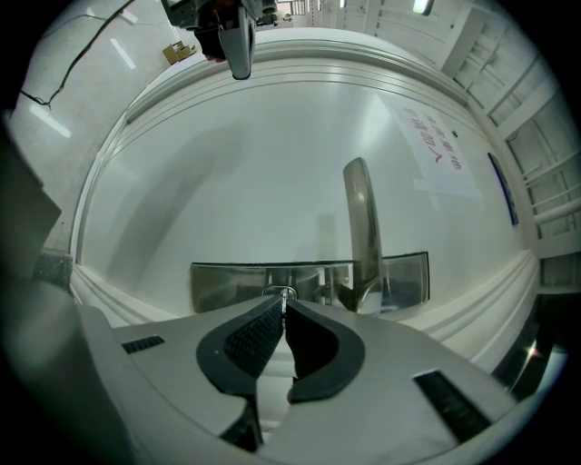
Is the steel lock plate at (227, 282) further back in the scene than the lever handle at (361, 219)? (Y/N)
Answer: Y
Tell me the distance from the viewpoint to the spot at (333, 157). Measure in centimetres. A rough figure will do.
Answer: Roughly 19 cm.
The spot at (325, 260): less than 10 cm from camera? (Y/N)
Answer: N
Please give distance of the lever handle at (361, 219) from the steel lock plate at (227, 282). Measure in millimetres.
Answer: About 163 mm.
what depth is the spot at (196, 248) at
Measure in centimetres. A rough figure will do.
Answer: Around 17 cm.
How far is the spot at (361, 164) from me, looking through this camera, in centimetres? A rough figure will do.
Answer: I'd say 10 cm.
